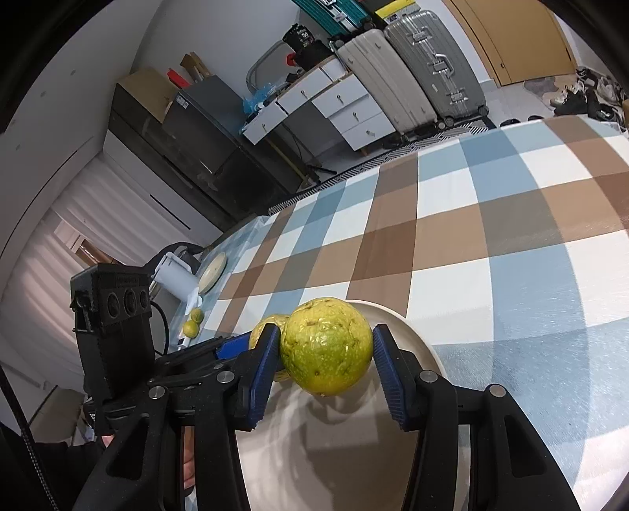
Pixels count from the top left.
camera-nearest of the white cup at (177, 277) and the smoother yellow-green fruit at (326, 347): The smoother yellow-green fruit
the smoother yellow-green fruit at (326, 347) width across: 2 in
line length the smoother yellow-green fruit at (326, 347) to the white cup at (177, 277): 46 in
